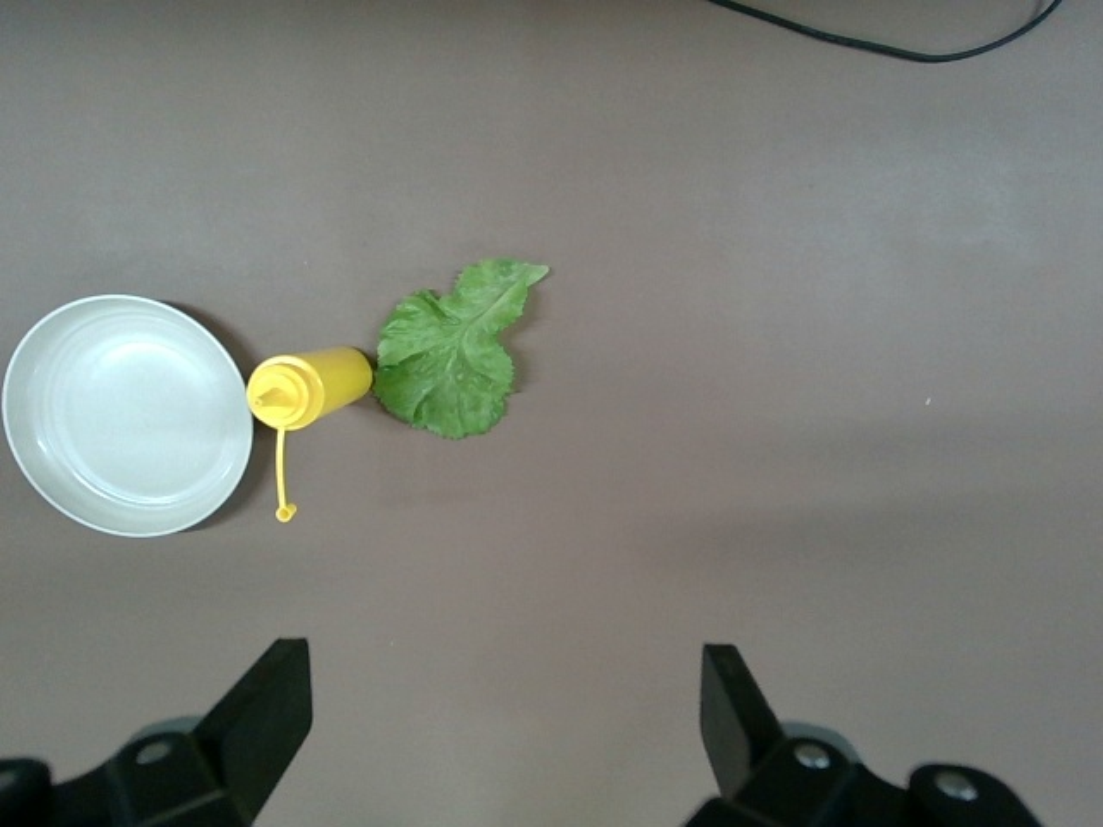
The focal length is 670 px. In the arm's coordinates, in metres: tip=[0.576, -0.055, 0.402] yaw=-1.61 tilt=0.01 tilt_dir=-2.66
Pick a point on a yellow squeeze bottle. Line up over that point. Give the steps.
Yellow squeeze bottle: at (311, 388)
Spot straight below the gripper: (535, 426)
Offset right in the picture ≈ -0.136 m
Offset up in the picture ≈ 0.047 m
Picture right, in the arm's axes = (cos(yaw), sin(yaw)) = (cos(-1.61), sin(-1.61)) = (-0.039, -0.999)
Picture up, in the arm's axes = (-sin(yaw), cos(yaw)) = (0.999, -0.039)
Move = offset right × picture right + offset up × picture up = -0.136 × (-0.039, -0.999) + 0.047 × (0.999, -0.039) = (0.052, 0.134) m
Goal = tip + move = (0.576, -0.055) + (0.052, 0.134) = (0.628, 0.079) m
Length of the move = √(0.052² + 0.134²) = 0.144 m
Lined up to begin with (within 0.02 m)? 0.144 ≥ 0.02, so no
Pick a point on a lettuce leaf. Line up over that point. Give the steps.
Lettuce leaf: at (452, 345)
Spot straight below the gripper: (535, 426)
Offset right in the picture ≈ -0.064 m
Offset up in the picture ≈ 0.070 m
Picture right, in the arm's axes = (cos(yaw), sin(yaw)) = (cos(-1.61), sin(-1.61)) = (-0.039, -0.999)
Picture up, in the arm's axes = (-sin(yaw), cos(yaw)) = (0.999, -0.039)
Move = offset right × picture right + offset up × picture up = -0.064 × (-0.039, -0.999) + 0.070 × (0.999, -0.039) = (0.072, 0.061) m
Goal = tip + move = (0.576, -0.055) + (0.072, 0.061) = (0.648, 0.006) m
Length of the move = √(0.072² + 0.061²) = 0.094 m
Lined up to begin with (within 0.02 m)? 0.094 ≥ 0.02, so no
